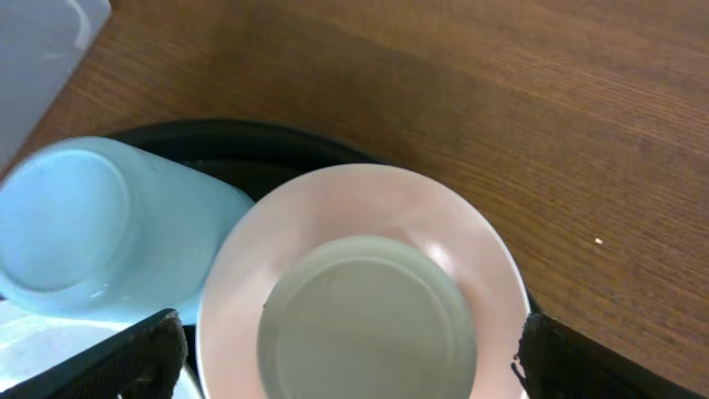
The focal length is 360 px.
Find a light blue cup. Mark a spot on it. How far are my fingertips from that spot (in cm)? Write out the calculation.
Where the fingertips would meet: at (350, 330), depth ≈ 9.5 cm
Light blue cup: at (119, 220), depth ≈ 10.6 cm
Forward = object depth − fingertip depth = 10.6 − 9.5 = 1.1 cm
Right of the fingertips ≈ -6.9 cm
Down from the fingertips ≈ -2.8 cm
Straight-line distance = √(forward² + right² + down²) = √(1.1² + (-6.9)² + (-2.8)²) = 7.5 cm
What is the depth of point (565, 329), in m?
0.08
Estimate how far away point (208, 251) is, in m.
0.14
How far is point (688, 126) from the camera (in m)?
0.19
